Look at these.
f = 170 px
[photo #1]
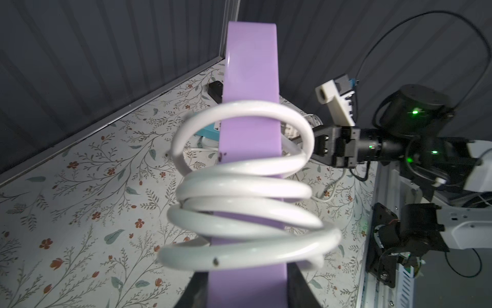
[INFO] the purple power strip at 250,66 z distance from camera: 9.6 centimeters.
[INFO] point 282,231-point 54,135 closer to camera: Point 282,231.
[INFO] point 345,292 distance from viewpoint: 38.2 centimeters.
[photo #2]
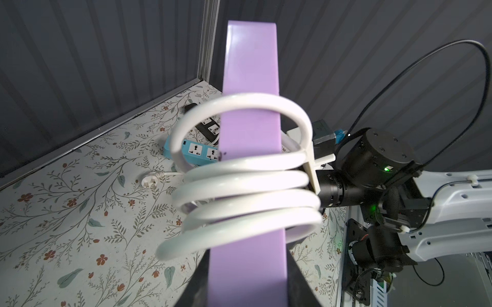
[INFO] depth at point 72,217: 34.2 centimeters.
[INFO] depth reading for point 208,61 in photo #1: 70.6 centimeters.
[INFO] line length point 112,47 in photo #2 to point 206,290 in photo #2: 53.6 centimeters.
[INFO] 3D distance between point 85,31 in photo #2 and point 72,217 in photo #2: 35.1 centimeters.
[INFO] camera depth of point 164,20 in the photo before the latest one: 45.6 centimeters.
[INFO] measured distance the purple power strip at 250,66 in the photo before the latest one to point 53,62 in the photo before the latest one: 44.2 centimeters.
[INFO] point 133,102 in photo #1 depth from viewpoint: 50.2 centimeters.
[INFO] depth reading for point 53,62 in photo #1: 32.2 centimeters.
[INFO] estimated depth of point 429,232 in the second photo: 32.9 centimeters.
